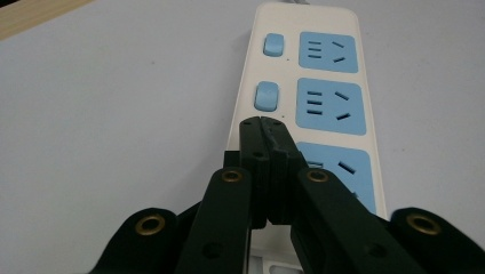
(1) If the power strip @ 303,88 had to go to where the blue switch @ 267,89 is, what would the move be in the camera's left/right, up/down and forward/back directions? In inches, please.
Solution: left: 0.8 inches, down: 0.1 inches and back: 0.1 inches
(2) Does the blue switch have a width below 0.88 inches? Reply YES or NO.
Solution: YES
